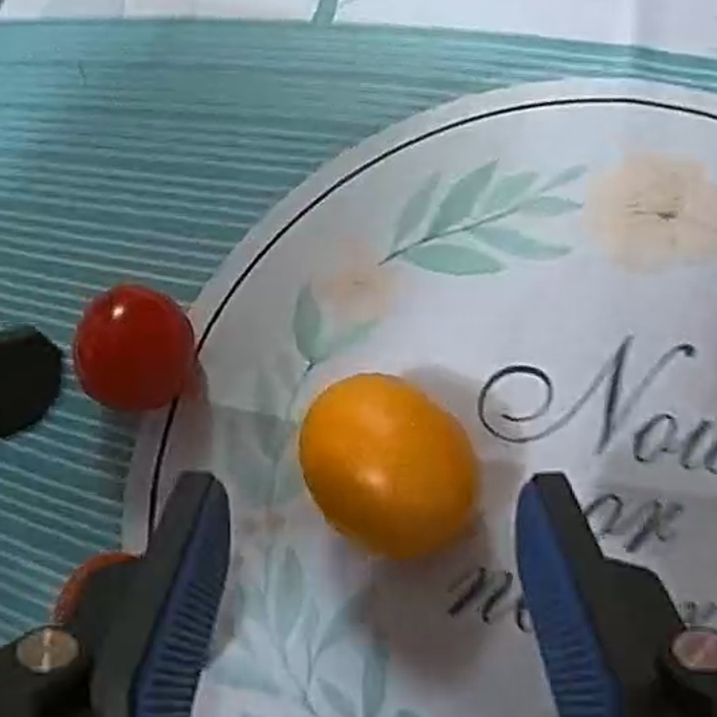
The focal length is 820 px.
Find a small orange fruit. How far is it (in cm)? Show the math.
Position in the image: (388, 465)
Opposite edges: (313, 399), (465, 537)
Span in the image = sqrt((465 - 313)^2 + (537 - 399)^2) = 205 px
Actual span: about 3.8 cm
Distance from the camera = focal length * actual span / span in the image = 820 * 3.8 / 205 = 15.2 cm
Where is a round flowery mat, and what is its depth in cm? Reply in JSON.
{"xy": [637, 216], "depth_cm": 18.0}
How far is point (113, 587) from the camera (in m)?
0.092
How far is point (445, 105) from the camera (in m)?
0.203
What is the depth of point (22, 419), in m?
0.133
